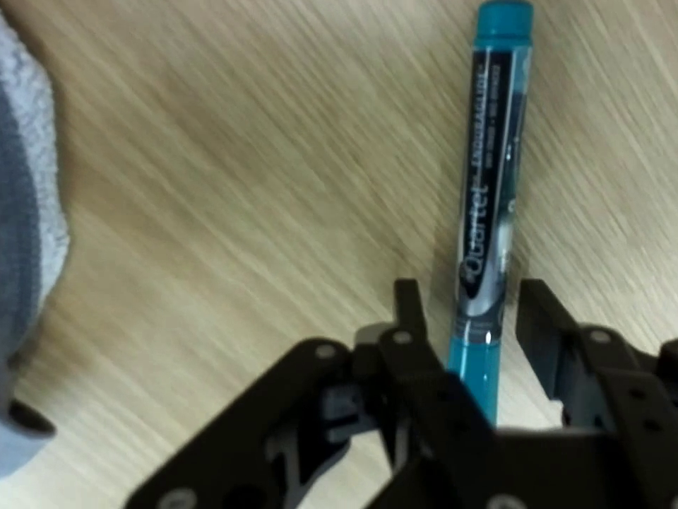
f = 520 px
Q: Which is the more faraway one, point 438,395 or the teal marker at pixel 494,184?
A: teal marker at pixel 494,184
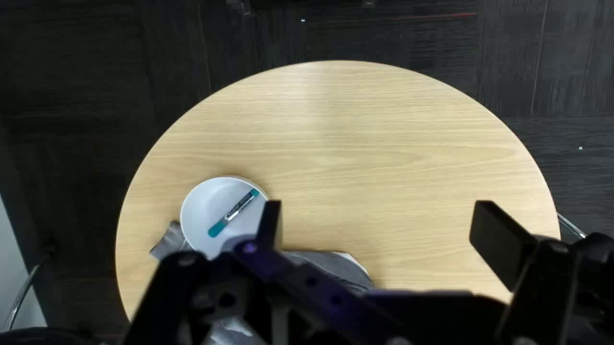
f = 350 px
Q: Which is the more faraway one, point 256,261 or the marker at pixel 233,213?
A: marker at pixel 233,213
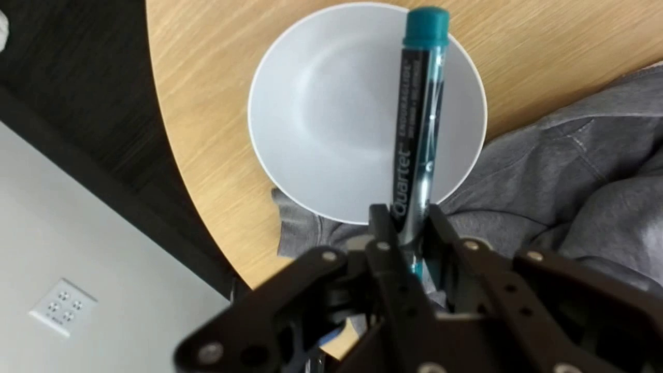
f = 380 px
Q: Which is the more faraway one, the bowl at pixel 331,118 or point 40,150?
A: point 40,150
